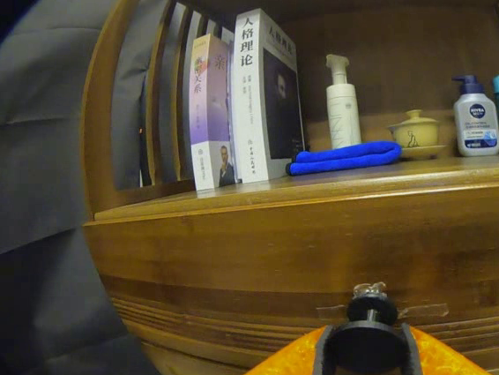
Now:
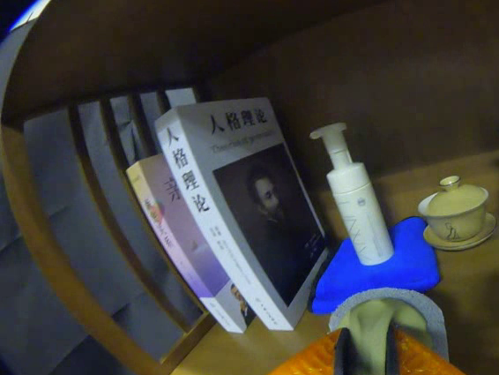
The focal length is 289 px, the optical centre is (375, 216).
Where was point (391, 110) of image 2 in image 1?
[379, 72]
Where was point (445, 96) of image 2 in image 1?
[419, 68]
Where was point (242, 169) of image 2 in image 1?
[275, 63]
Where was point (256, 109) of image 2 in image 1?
[289, 45]
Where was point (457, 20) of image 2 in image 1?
[438, 24]
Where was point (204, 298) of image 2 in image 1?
[197, 144]
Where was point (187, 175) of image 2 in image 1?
[246, 43]
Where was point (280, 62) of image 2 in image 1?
[310, 30]
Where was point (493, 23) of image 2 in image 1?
[462, 29]
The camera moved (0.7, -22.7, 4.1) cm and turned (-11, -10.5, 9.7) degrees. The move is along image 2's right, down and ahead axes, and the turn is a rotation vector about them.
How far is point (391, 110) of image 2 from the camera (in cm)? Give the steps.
Same point in image 1: (379, 72)
Lens distortion: too large to triangulate
Depth by eye ≈ 35.0 cm
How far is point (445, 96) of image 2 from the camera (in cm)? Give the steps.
Same point in image 1: (419, 68)
Lens distortion: too large to triangulate
Depth by eye ≈ 32.7 cm
